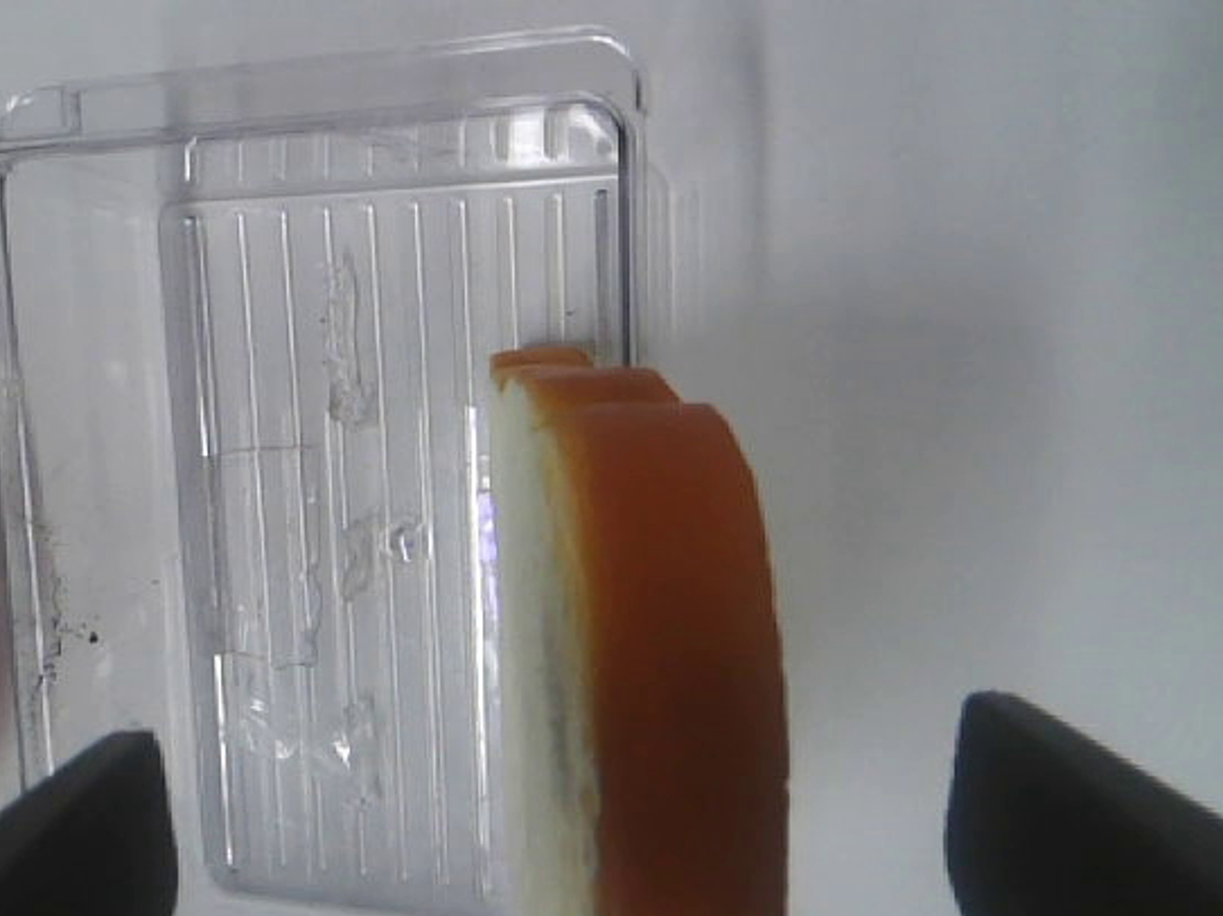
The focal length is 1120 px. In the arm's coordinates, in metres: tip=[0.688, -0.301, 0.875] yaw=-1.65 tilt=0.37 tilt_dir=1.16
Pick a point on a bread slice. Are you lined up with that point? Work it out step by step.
Bread slice: pixel (639, 723)
Going straight down, the gripper lands at: (558, 770)
Offset right in the image ≈ 0.012 m
Offset up in the image ≈ 0.012 m
Image right, in the arm's axes = (cos(yaw), sin(yaw)) = (cos(-1.65), sin(-1.65)) = (-0.079, -0.997)
Image up, in the arm's axes = (-sin(yaw), cos(yaw)) = (0.997, -0.079)
Move = offset right × image right + offset up × image up = 0.012 × (-0.079, -0.997) + 0.012 × (0.997, -0.079) = (0.011, -0.013) m
Target = tip + move = (0.688, -0.301) + (0.011, -0.013) = (0.699, -0.314) m
Distance to move = √(0.011² + (-0.013)²) = 0.017 m
Lined up (within 0.02 m)? 0.017 < 0.02, so yes
